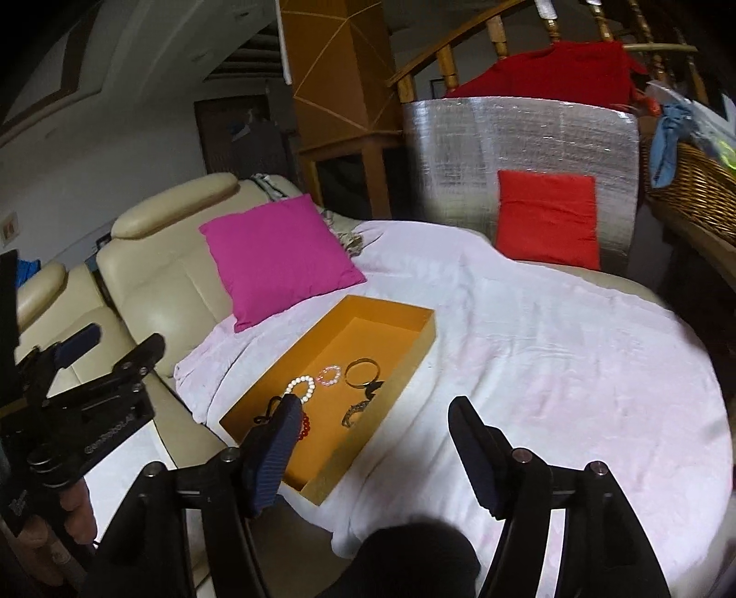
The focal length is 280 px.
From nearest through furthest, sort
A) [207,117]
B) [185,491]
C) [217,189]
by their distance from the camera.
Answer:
[185,491]
[217,189]
[207,117]

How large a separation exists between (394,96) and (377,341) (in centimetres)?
121.7

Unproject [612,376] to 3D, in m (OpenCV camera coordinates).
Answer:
(0.417, 0.092, 0.355)

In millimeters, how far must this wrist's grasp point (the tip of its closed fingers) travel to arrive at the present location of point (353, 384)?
347

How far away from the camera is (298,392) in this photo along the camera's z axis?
1.559 feet

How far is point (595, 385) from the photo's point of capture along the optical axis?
13.92 inches

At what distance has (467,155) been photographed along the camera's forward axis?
99.0 centimetres

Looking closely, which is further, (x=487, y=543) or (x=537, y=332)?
(x=537, y=332)

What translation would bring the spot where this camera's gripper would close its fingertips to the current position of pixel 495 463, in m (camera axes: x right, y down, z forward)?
(0.039, 0.008, -0.052)

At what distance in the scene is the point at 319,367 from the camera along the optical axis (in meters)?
0.521

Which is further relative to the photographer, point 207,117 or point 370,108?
point 207,117

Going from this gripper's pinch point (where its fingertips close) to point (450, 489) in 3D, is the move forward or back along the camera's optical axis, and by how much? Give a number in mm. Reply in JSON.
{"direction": "forward", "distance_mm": 169}

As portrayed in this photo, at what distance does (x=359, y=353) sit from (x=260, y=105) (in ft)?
17.836

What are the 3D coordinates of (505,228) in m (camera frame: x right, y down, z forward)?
(0.482, -0.348, 0.907)

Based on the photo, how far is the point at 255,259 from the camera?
2.337 ft

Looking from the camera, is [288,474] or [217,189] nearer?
[288,474]

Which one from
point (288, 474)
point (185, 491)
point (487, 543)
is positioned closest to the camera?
point (185, 491)

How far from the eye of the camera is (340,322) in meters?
0.590

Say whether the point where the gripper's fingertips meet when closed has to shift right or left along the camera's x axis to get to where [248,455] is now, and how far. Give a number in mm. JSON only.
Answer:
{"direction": "left", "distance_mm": 43}

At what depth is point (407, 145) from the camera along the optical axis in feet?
3.603

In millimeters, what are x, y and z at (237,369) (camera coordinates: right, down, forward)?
(-303, 100, 578)

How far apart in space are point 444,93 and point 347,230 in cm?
82.9

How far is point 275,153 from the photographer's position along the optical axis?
12.720 ft

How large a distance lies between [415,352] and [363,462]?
0.622 ft

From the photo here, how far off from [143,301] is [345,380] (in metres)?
0.654

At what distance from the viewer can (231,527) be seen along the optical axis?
51 millimetres

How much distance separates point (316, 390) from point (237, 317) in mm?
379
